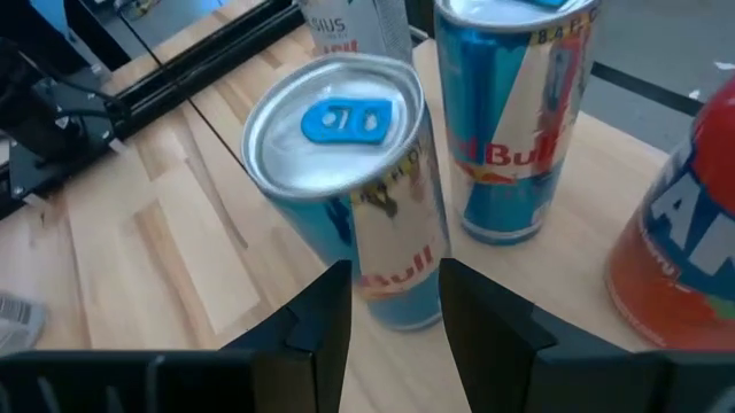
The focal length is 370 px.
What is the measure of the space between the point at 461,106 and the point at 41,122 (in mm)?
468

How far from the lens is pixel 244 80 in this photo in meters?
0.457

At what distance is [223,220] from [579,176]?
0.284m

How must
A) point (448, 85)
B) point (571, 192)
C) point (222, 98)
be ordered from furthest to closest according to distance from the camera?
point (222, 98), point (571, 192), point (448, 85)

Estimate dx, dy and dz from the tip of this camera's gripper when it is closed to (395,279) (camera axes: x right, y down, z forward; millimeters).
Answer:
(0, 6, 18)

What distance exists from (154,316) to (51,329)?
104 millimetres

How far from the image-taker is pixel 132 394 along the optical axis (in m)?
0.036

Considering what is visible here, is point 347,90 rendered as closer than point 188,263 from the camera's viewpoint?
Yes

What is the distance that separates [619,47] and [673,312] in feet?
5.768

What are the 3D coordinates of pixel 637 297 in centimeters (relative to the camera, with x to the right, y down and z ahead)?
(11.4, 3.7, 15.4)

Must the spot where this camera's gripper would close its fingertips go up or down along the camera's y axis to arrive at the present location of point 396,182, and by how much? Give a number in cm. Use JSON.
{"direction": "up", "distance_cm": 2.5}

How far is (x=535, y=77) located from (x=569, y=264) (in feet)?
0.396

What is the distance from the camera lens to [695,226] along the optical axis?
108 mm

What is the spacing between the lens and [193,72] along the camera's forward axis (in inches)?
18.19

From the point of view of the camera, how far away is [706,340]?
0.138 metres

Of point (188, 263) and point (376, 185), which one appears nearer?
point (376, 185)

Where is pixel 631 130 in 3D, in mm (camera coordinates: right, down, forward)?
(907, -266, 1260)

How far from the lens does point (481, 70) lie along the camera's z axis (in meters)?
0.120

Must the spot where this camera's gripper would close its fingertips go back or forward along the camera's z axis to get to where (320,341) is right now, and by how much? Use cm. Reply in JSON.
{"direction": "back", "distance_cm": 4.6}

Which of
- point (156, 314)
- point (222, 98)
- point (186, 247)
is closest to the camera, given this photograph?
point (156, 314)

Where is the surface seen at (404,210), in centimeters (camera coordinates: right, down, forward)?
(1.1, 0.1, 10.4)

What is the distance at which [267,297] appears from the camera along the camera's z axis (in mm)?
284

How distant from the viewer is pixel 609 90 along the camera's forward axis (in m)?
1.376

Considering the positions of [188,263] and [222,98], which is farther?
[222,98]

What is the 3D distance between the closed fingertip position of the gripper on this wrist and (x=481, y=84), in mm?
68

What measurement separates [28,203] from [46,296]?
0.159m

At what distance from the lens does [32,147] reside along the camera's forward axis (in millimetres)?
410
